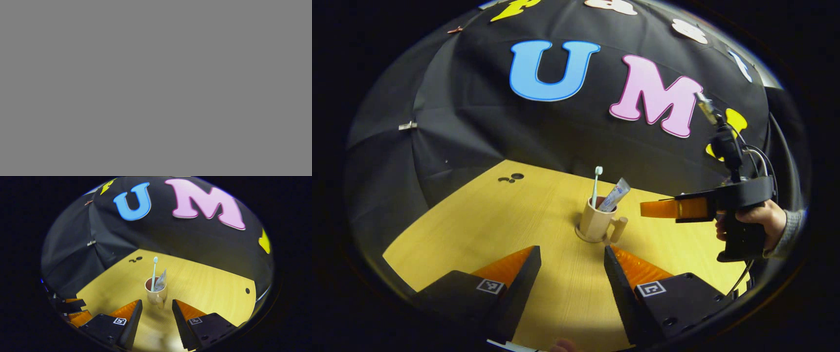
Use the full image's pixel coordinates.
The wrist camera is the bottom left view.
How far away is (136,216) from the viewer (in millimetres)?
392

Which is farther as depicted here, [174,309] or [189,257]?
[189,257]

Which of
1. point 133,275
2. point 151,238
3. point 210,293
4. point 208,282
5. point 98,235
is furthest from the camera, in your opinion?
point 98,235

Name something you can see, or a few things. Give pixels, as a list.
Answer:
- pale toothbrush [153,272]
- toothpaste tube [161,281]
- beige ceramic cup [156,293]

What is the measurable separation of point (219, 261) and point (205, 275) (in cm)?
14.1

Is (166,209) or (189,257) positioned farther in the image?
(189,257)

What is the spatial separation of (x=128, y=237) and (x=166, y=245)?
0.362m

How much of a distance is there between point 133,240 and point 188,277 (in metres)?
0.554

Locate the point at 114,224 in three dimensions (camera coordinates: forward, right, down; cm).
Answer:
(55.1, -38.3, -43.5)

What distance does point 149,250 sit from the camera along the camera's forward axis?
67.9 centimetres

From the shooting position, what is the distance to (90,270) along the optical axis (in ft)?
2.433

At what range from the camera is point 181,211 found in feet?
0.874

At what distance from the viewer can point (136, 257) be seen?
0.646 metres

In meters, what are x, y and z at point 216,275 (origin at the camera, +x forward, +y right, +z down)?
(0.354, 0.350, 0.062)

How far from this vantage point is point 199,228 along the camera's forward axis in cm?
29.3

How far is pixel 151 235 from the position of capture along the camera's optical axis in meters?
0.489

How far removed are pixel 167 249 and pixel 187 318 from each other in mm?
511

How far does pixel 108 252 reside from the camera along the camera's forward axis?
776mm
